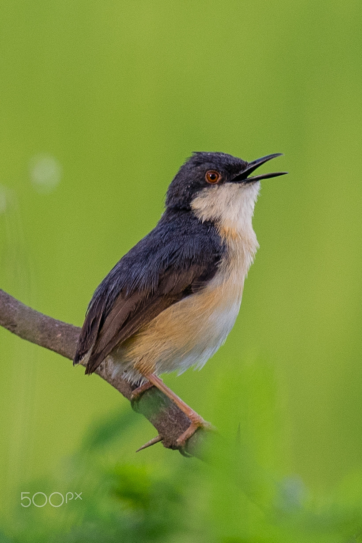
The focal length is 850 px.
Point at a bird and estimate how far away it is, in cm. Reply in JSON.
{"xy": [179, 280], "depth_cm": 20.9}
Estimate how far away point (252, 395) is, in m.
0.094
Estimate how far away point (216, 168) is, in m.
0.232
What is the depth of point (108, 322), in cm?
19.9
